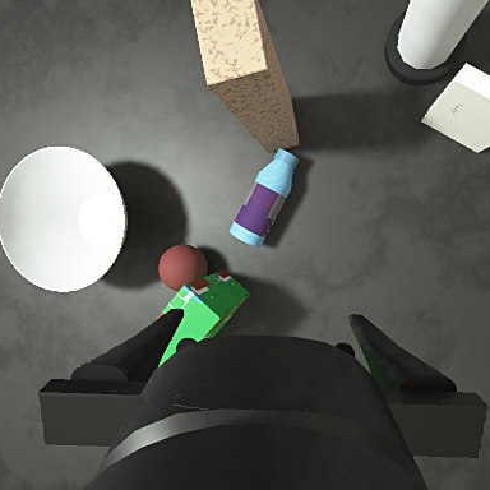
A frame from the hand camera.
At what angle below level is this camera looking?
roughly 75°
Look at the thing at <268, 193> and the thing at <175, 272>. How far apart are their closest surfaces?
roughly 1.9 inches
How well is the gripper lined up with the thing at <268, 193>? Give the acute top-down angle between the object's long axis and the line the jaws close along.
roughly 64°
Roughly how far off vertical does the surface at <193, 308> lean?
roughly 90°
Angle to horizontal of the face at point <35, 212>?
roughly 57°
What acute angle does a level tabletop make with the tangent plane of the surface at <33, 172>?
roughly 61°
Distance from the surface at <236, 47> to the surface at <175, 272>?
roughly 11.0 inches
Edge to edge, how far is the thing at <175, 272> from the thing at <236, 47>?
roughly 6.3 inches
